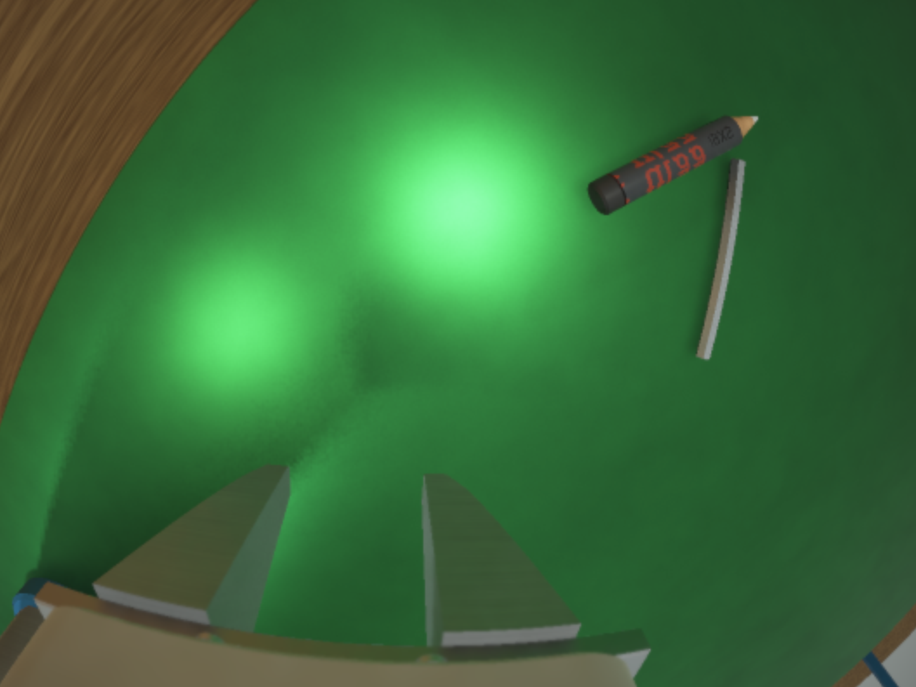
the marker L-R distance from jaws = Right by 105 mm
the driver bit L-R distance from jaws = Right by 139 mm
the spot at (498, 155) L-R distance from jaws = Right by 46 mm
